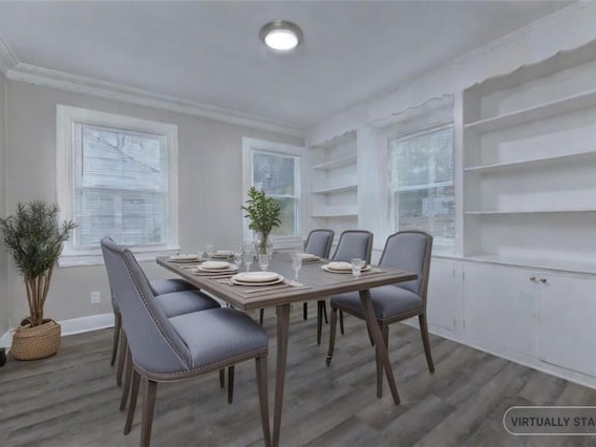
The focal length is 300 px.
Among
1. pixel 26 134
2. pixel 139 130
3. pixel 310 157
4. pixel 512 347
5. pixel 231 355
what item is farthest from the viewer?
pixel 310 157

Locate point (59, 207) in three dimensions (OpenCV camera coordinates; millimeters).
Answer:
(-2261, -153, 2811)

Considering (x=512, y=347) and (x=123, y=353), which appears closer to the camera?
(x=123, y=353)

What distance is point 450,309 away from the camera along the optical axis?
2.66 m

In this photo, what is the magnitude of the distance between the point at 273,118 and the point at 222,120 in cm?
68

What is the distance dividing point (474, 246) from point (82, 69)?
3.93m

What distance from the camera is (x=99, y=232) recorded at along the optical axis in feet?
10.0

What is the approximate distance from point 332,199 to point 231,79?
7.60ft

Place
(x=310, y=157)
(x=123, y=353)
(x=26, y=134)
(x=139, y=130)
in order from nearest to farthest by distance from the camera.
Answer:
1. (x=123, y=353)
2. (x=26, y=134)
3. (x=139, y=130)
4. (x=310, y=157)

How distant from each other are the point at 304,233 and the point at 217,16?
3.05m

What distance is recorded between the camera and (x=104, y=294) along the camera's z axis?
3023 mm

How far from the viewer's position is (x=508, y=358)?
226 cm

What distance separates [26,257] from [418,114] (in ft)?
12.8

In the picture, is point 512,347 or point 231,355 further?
point 512,347

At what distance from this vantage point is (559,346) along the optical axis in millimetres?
2018

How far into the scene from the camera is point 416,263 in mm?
2194

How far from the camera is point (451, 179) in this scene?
3.05 metres

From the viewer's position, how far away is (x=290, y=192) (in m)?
4.47

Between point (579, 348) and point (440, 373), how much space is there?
0.89 m

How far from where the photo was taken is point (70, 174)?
2.88m

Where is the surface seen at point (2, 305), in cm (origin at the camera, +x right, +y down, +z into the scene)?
(-249, 70, 251)

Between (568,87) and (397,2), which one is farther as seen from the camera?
(568,87)

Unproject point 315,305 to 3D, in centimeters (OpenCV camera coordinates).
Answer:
(22, 105, 377)
